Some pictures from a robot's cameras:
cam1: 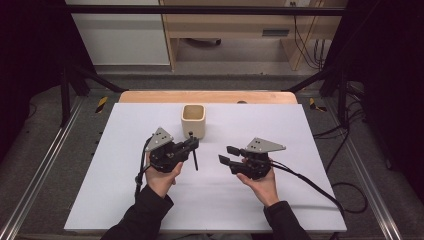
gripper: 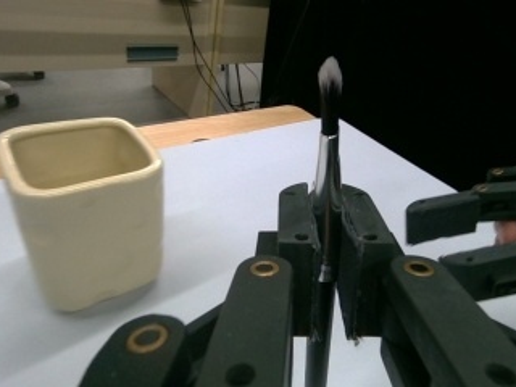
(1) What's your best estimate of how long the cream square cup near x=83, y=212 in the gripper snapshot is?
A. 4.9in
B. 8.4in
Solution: A
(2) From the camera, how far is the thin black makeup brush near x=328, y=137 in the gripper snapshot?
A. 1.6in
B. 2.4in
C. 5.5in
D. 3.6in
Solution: D
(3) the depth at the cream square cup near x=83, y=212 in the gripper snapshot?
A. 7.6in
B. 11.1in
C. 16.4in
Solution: A
